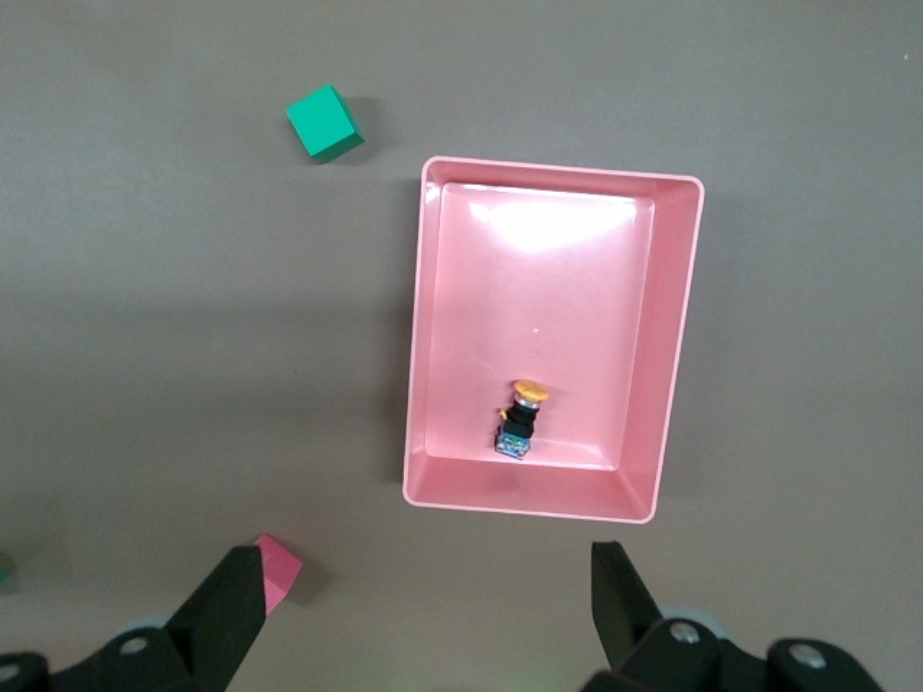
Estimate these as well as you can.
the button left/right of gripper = right
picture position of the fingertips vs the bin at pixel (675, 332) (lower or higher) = lower
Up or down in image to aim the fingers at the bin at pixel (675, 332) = up
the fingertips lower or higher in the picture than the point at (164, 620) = higher
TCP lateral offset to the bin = right by 20.1 cm
